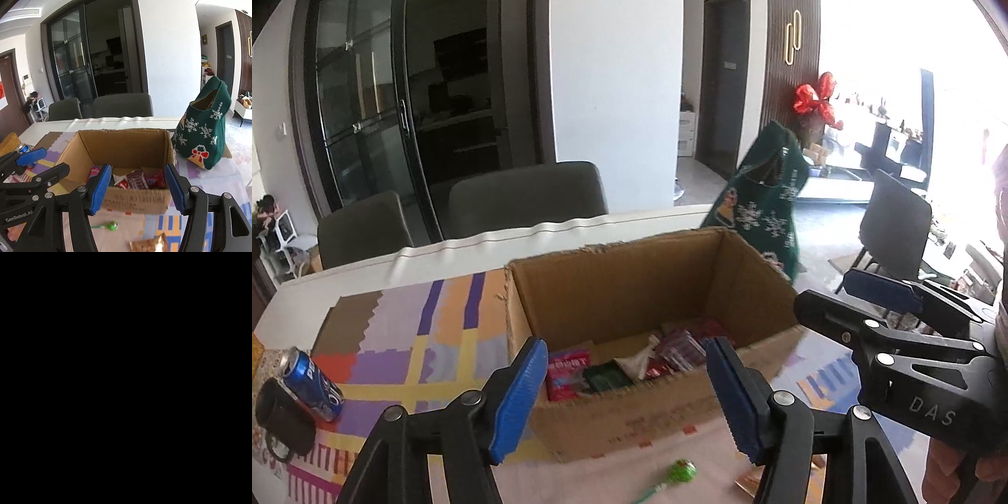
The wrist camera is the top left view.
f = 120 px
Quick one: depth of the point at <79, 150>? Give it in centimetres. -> Roughly 30.6 centimetres
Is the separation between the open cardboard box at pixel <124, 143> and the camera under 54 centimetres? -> Yes
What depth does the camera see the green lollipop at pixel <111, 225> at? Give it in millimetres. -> Roughly 194 millimetres
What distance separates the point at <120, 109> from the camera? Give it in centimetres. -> Roughly 69.2 centimetres
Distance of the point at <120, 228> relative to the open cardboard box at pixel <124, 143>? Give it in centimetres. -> Roughly 21.3 centimetres
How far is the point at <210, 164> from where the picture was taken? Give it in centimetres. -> Roughly 25.8 centimetres
